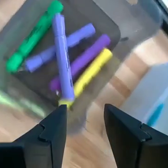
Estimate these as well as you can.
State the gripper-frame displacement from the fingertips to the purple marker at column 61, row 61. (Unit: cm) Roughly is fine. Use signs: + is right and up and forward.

-3, 1, 11

